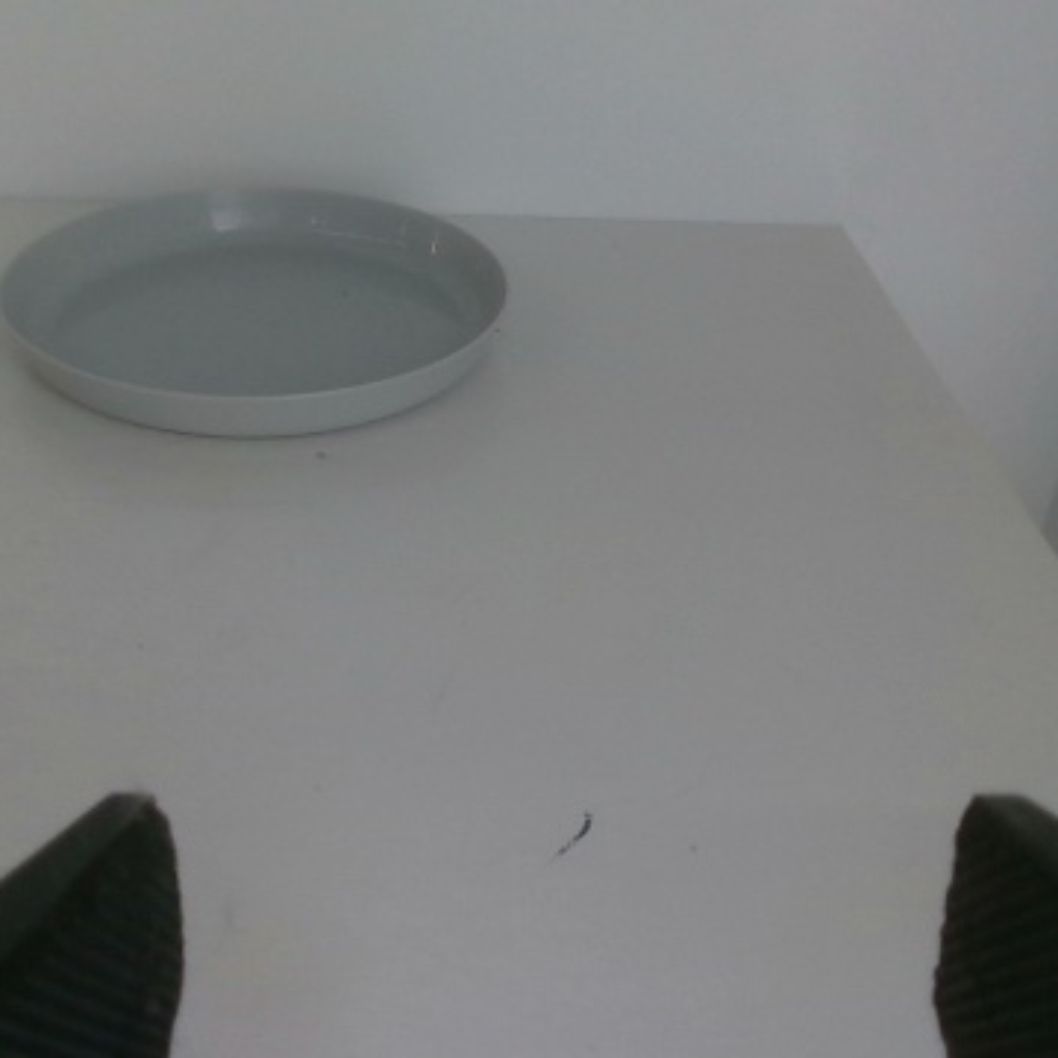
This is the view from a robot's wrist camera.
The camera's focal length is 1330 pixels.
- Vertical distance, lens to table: 24 cm
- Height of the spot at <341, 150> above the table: 3 cm
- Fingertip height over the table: 14 cm
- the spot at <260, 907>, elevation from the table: 0 cm
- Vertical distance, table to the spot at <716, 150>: 3 cm
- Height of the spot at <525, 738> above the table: 0 cm
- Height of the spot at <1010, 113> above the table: 5 cm
